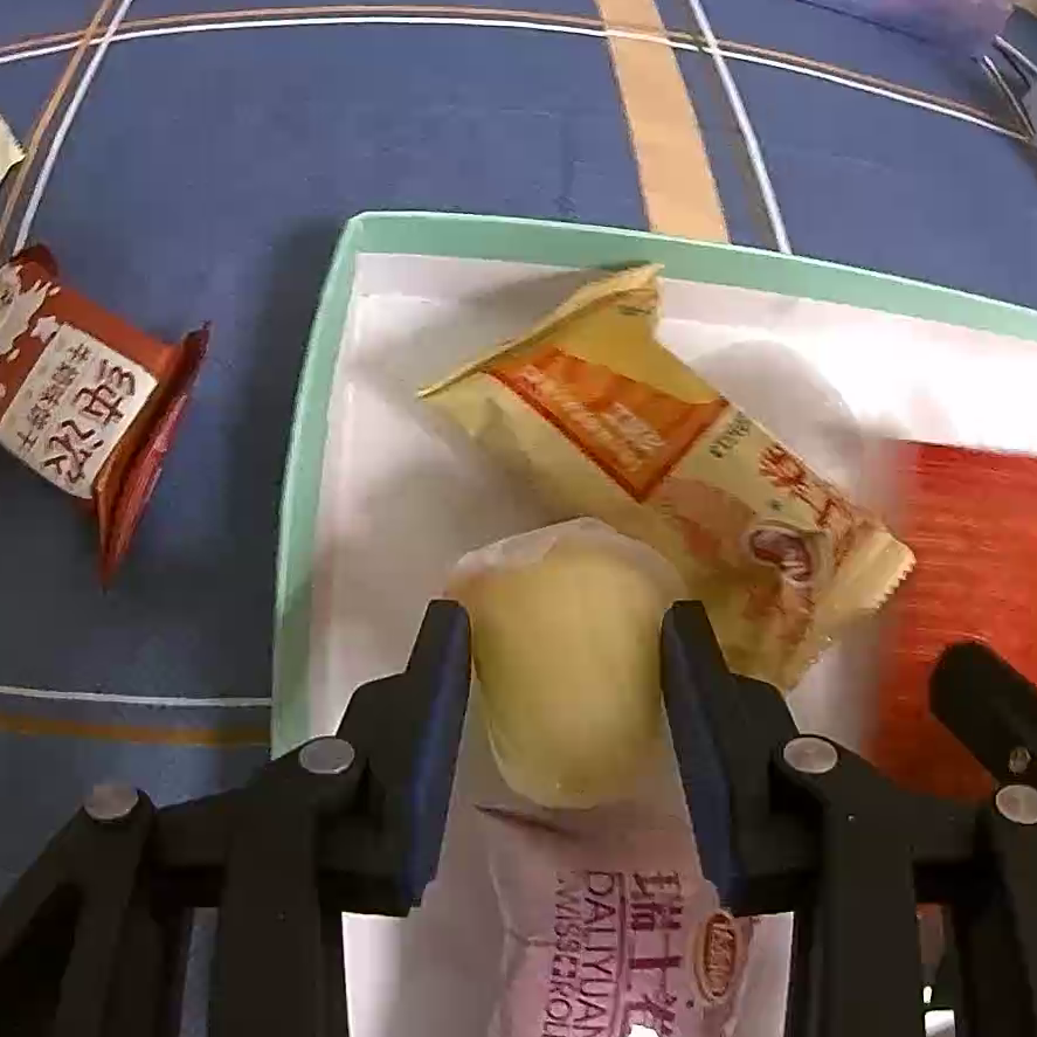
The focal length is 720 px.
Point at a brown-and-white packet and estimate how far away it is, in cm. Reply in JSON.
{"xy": [66, 402], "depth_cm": 12.9}
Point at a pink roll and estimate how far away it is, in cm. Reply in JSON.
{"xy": [621, 1016], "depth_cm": 9.4}
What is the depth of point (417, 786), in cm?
7.6
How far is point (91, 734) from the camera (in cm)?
12.5
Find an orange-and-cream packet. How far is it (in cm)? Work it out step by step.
Pixel: (668, 455)
Endpoints: (531, 329), (824, 652)
Span in the image = sqrt((824 - 531)**2 + (652 - 329)**2) = 436 px
Actual span ~ 8.8 cm
Distance from the camera = focal length * actual span / span in the image = 720 * 8.8 / 436 = 14.5 cm
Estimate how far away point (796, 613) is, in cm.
13.1
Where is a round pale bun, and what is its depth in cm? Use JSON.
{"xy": [568, 665], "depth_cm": 11.2}
